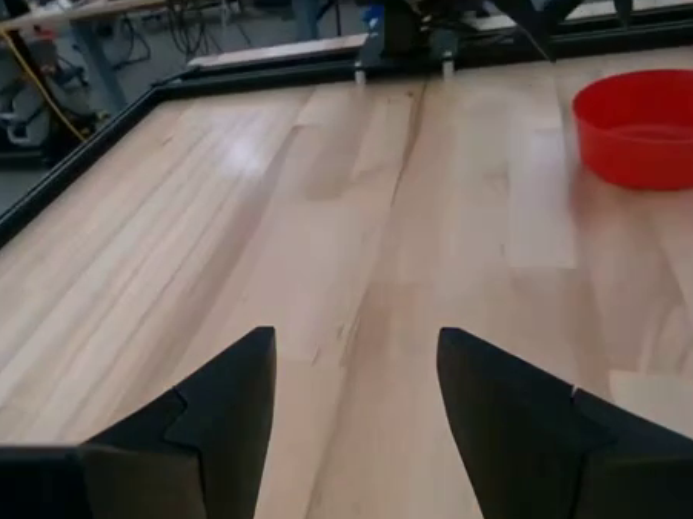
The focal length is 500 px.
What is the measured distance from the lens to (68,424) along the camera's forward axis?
0.994ft

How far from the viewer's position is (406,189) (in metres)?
0.44

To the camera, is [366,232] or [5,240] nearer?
[366,232]

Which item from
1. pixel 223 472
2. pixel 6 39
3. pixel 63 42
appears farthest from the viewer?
pixel 63 42

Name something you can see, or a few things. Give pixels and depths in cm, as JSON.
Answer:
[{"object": "red bowl", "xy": [669, 126], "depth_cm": 42.9}]

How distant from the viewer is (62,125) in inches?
116.07

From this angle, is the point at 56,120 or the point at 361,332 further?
the point at 56,120

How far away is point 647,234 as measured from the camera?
0.35 metres

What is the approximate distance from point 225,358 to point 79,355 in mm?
320

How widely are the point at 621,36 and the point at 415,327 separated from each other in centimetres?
46.5

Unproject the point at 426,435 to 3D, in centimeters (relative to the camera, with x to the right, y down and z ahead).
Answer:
(4.1, 9.2, 26.2)

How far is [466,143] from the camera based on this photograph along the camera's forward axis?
48.7 cm

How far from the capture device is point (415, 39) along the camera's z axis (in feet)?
2.04

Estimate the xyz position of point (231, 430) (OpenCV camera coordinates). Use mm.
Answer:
(-17, 25, 71)

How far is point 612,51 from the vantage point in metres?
0.58

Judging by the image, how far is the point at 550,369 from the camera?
0.28m

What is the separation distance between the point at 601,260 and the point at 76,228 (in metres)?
0.48

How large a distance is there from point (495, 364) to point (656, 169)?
0.35 metres
